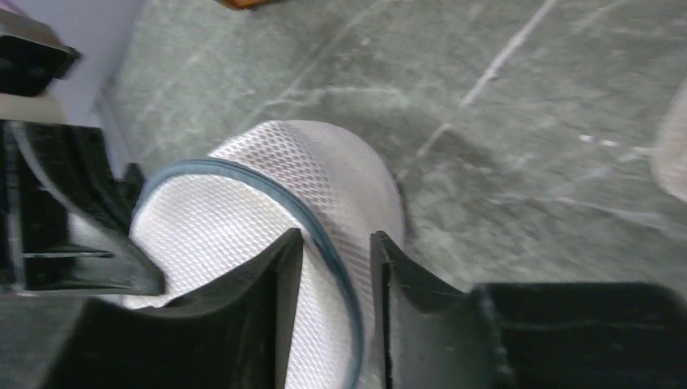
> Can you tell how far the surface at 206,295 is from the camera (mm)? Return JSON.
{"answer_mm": 77}
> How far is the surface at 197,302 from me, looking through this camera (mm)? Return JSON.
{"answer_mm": 70}
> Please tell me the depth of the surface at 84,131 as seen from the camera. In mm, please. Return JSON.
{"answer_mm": 230}
